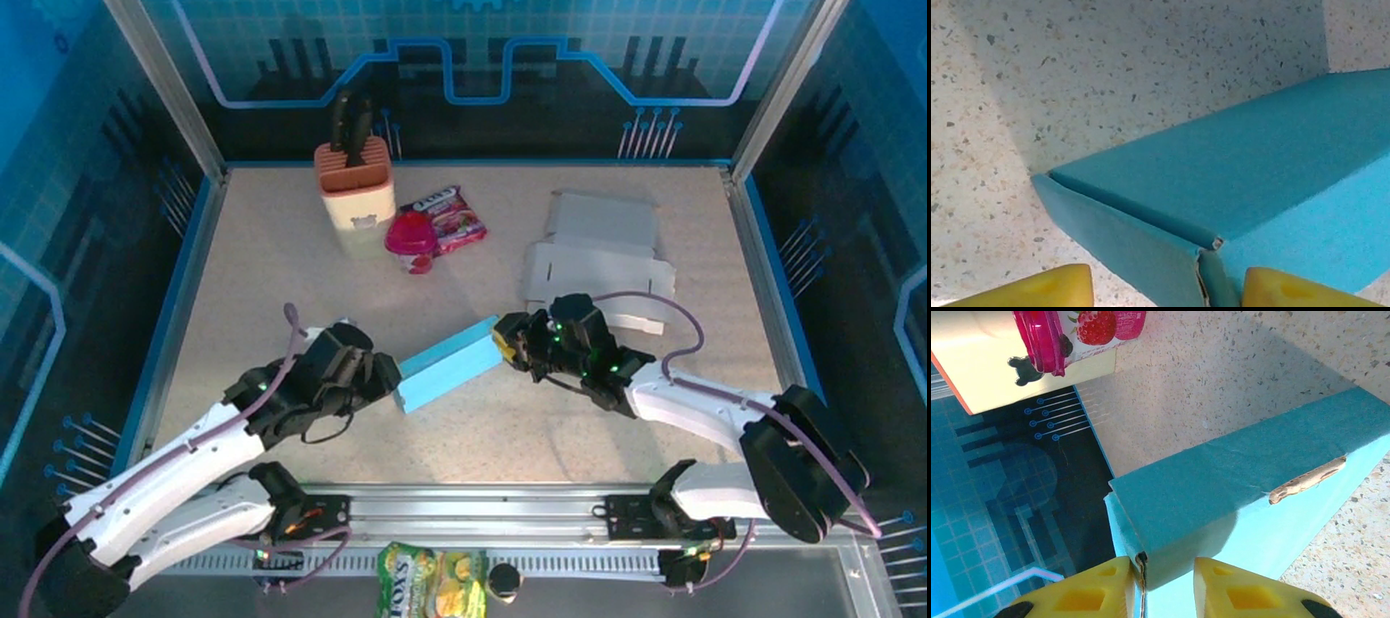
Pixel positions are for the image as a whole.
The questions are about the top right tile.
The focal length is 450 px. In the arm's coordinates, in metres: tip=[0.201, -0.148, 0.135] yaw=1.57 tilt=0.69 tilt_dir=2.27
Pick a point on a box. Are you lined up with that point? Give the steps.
Box: at (1310, 151)
Where the gripper would land if lowered straight down: (1020, 192)
Offset right in the image ≈ 0.063 m
Offset up in the image ≈ 0.024 m
Image right, in the arm's axes = (cos(yaw), sin(yaw)) = (cos(1.57), sin(1.57)) = (0.001, 1.000)
Image up, in the arm's axes = (-sin(yaw), cos(yaw)) = (-1.000, 0.001)
Move = offset right * image right + offset up * image up = 0.063 * (0.001, 1.000) + 0.024 * (-1.000, 0.001) = (-0.024, 0.063) m
New position = tip + move = (0.201, -0.148) + (-0.024, 0.063) = (0.177, -0.085) m
Distance to move = sqrt((-0.024)^2 + 0.063^2) = 0.067 m
Lined up (within 0.02 m)? 0.067 >= 0.02, so no
